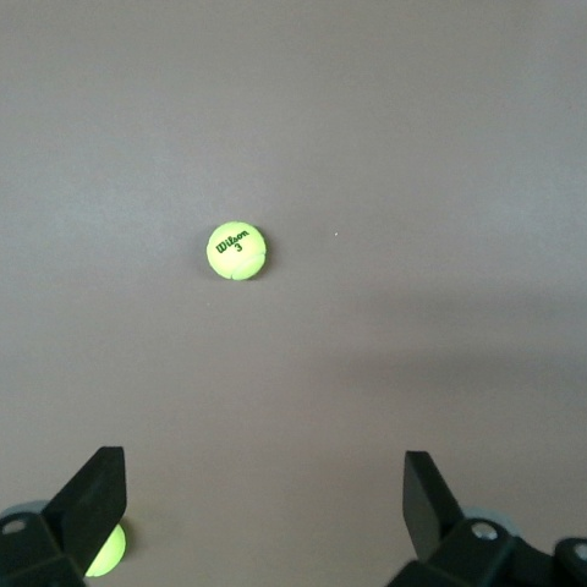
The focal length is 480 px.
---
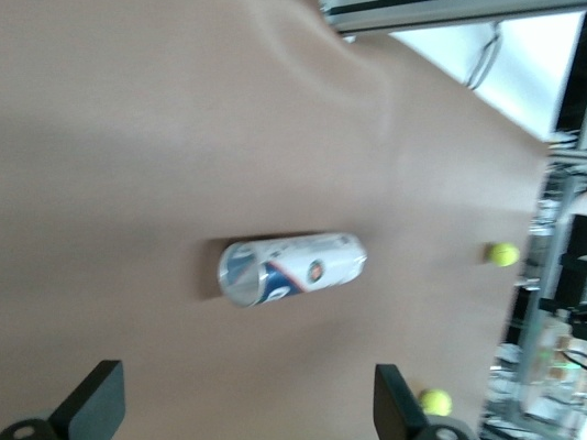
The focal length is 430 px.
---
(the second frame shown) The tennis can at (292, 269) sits 522 mm from the camera.
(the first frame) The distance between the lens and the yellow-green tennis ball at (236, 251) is 533 mm.
